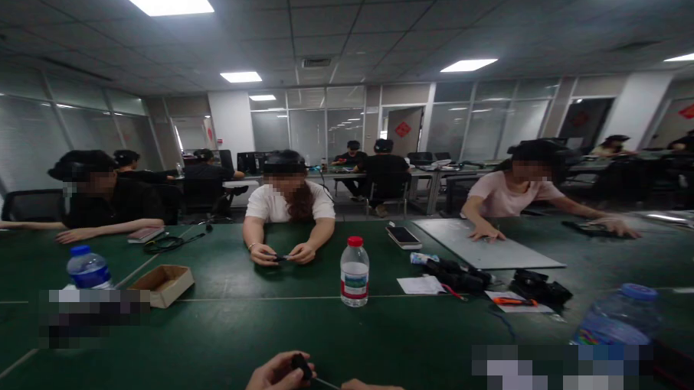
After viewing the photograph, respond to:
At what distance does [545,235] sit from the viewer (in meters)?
1.160

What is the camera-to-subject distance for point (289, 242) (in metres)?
0.948

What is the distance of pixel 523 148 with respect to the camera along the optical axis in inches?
59.03

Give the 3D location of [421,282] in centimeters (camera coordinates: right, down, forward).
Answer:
(19.8, 32.2, 71.1)

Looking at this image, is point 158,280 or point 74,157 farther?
point 74,157

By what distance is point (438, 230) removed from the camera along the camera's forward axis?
1149mm

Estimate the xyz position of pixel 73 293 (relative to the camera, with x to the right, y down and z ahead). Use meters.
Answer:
(-0.665, 0.322, 0.465)

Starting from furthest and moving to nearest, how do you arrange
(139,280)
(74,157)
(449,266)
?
(74,157) → (449,266) → (139,280)

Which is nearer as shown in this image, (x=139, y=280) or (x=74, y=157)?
(x=139, y=280)

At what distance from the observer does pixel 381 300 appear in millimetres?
619

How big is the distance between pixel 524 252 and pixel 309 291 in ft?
2.554

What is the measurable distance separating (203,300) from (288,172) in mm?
736

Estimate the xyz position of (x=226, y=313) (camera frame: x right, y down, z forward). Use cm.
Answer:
(-29.0, 38.4, 53.1)

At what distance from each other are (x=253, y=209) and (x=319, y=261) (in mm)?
521

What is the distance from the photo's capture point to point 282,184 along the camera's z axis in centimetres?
110.2

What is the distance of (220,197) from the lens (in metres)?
2.956

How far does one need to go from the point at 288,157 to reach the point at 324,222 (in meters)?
0.401

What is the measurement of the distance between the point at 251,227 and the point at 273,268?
1.077ft

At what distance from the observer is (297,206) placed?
1.151 metres

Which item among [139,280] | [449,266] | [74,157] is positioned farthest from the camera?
[74,157]

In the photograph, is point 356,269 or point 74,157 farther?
point 74,157

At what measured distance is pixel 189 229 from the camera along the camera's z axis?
104.8 cm

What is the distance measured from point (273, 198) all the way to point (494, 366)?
992 mm
